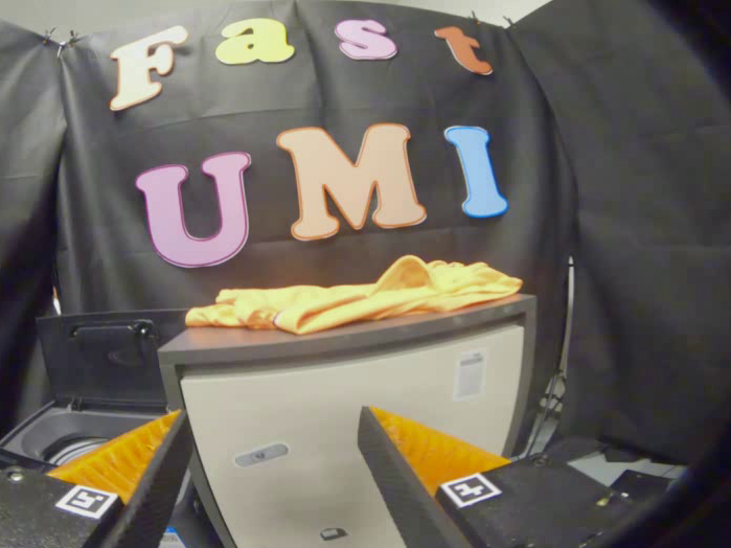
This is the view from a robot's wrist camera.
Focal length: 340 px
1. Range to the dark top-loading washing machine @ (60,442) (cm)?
36.6 centimeters.
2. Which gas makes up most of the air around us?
Nitrogen
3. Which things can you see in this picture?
There is a cabinet with a piece of fabric on top, an open-lidded machine, large letters on a curtain, and two gripper fingers.
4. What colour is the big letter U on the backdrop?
Light purple
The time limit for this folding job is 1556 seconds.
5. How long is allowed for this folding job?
The job is allowed 1556 seconds.
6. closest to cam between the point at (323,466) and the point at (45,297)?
The point at (323,466).
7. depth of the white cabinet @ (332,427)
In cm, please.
28.2 centimeters.
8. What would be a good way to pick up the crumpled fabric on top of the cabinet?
Pinch a raised fold and lift gently
